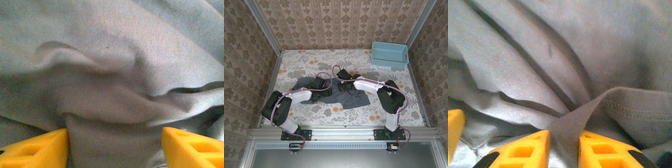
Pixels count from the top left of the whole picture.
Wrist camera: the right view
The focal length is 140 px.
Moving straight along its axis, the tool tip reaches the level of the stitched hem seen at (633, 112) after 0.9 cm.
